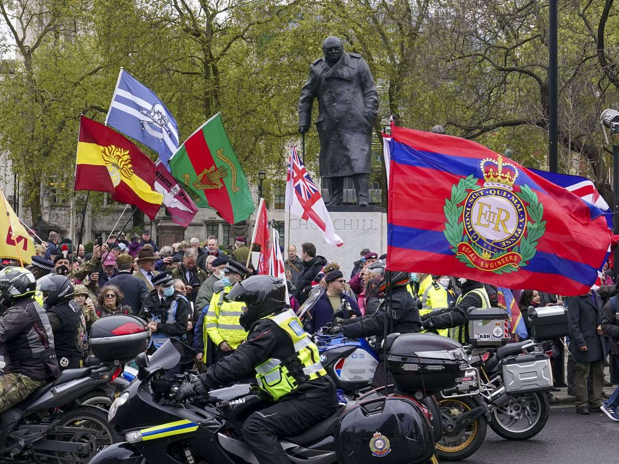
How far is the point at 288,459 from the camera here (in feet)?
19.0

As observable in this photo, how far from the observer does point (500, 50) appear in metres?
25.1

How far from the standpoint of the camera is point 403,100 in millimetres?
30972

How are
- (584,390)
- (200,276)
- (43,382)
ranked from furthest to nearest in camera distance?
(200,276)
(584,390)
(43,382)

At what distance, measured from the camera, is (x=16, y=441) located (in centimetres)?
716

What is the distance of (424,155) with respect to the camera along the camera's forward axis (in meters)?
7.60

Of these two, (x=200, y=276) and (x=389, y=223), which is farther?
(x=200, y=276)

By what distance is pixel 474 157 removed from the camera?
775 cm

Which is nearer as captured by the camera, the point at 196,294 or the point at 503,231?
the point at 503,231

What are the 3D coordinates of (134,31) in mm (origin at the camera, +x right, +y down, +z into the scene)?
(-5683, -6509, 30241)

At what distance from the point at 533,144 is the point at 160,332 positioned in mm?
23141

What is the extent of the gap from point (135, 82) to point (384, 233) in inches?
171

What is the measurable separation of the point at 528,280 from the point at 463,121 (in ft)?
64.8

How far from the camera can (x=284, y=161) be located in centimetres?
3601

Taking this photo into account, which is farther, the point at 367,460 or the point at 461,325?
the point at 461,325

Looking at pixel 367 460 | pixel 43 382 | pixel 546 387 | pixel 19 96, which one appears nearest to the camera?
pixel 367 460

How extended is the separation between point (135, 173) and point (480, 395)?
5.59 metres

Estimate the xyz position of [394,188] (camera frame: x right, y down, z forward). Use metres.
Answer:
(0.68, -0.35, 7.46)

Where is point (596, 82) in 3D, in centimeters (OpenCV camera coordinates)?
(744, -386, 2450)

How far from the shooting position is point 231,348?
8.77 metres

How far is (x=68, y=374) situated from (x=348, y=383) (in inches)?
98.8

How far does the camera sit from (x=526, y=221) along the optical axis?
7.77m

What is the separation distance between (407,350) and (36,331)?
2874 mm
